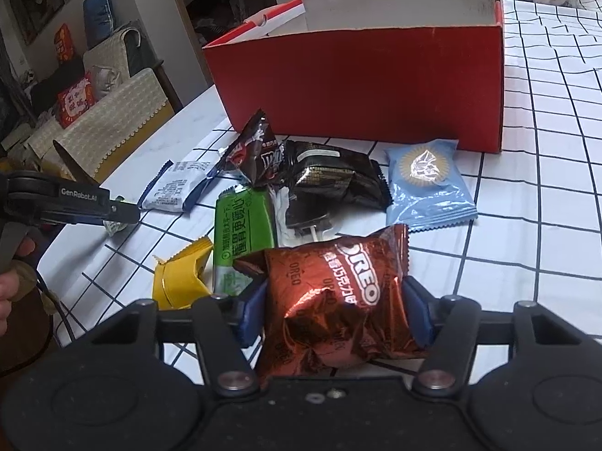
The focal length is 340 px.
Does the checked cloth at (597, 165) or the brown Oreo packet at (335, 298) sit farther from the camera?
The checked cloth
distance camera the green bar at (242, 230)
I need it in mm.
222 millimetres
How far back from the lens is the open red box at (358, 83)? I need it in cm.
26 centimetres
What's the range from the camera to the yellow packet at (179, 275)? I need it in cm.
19 centimetres
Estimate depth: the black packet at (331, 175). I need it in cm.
22 centimetres
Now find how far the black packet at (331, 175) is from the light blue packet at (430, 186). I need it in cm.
7 centimetres
